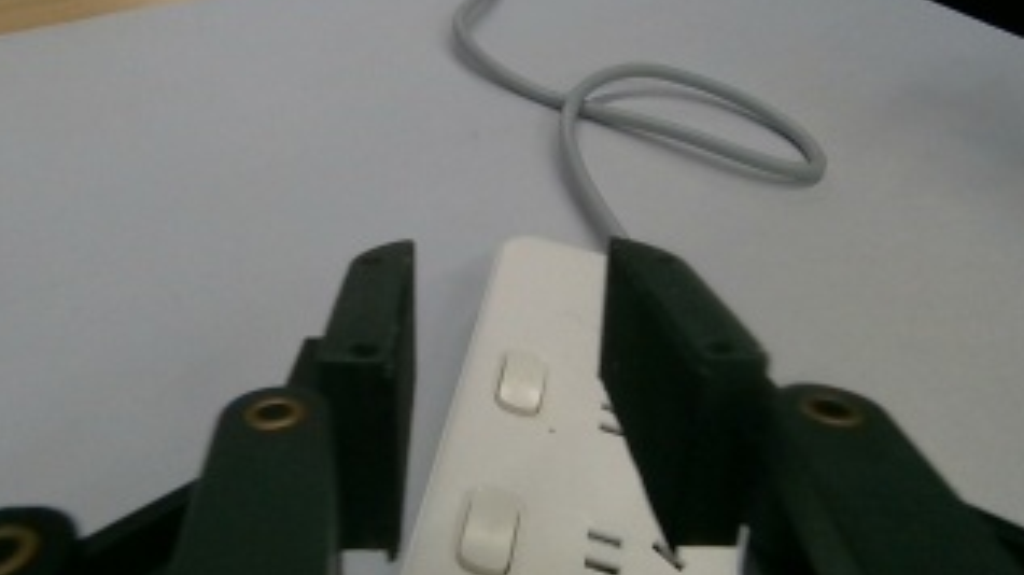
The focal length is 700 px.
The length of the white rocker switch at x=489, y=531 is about 1.8 centimetres.
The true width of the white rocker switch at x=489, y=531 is 1.1 centimetres.
